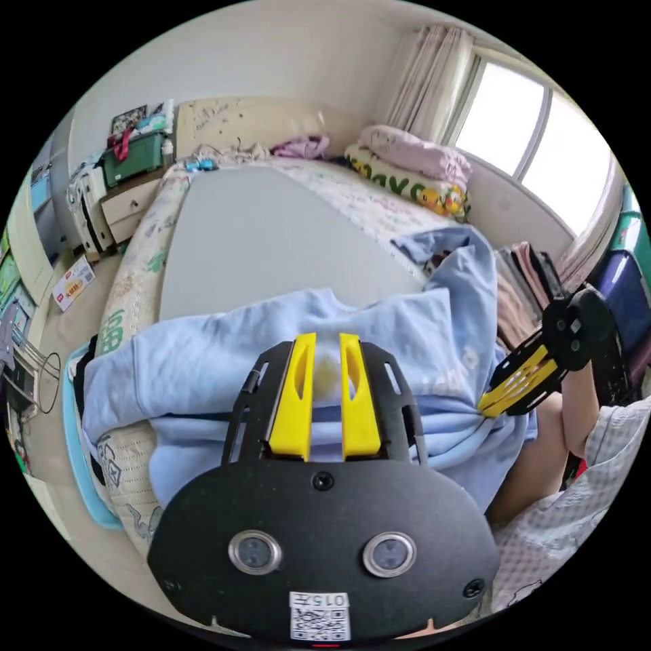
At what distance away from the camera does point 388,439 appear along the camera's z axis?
0.062 meters

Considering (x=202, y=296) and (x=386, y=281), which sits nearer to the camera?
(x=202, y=296)

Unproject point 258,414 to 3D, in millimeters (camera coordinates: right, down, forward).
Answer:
(-29, 34, 71)

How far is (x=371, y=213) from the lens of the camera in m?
0.633

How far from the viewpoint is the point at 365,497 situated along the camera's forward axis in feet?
0.133

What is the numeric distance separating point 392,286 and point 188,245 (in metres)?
0.453

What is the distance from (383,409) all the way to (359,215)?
0.667 meters

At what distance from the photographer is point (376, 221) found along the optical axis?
1.913 feet

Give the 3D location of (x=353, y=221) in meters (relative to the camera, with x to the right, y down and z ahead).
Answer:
(0.079, -0.343, 0.533)

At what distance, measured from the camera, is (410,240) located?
0.505 metres

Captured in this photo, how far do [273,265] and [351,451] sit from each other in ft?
1.078

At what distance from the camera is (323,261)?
361mm

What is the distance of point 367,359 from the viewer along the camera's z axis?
9.9 centimetres

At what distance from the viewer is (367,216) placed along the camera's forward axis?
1.946 feet

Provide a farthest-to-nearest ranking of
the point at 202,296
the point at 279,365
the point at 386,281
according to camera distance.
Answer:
1. the point at 386,281
2. the point at 202,296
3. the point at 279,365

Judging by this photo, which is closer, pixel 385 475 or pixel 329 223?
pixel 385 475

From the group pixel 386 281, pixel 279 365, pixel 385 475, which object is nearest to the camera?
pixel 385 475

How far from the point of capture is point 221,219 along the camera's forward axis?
41.1cm

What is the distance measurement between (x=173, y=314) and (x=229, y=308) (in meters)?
0.089

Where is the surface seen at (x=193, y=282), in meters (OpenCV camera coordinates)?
(-0.227, -0.082, 0.266)

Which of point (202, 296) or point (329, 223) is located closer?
point (202, 296)

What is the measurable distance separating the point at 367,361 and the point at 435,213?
1.446 metres

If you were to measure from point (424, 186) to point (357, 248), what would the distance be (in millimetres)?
1084
